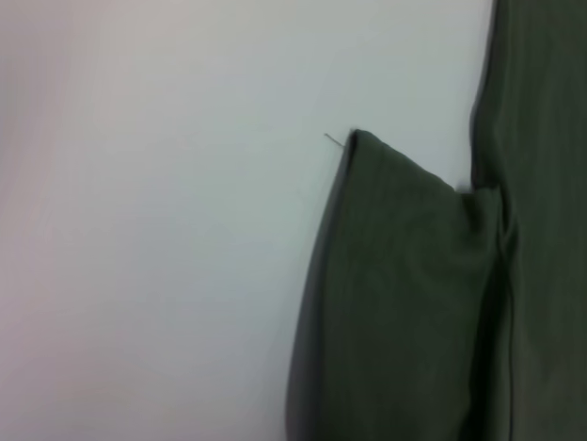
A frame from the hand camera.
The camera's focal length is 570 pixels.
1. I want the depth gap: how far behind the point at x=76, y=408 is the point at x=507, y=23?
~8.1 inches
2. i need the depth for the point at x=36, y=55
~6.2 inches
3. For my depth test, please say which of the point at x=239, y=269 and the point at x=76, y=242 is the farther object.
The point at x=239, y=269
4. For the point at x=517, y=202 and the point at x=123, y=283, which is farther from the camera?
The point at x=517, y=202
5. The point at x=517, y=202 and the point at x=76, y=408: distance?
~9.6 inches
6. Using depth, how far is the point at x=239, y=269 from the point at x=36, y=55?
~3.3 inches
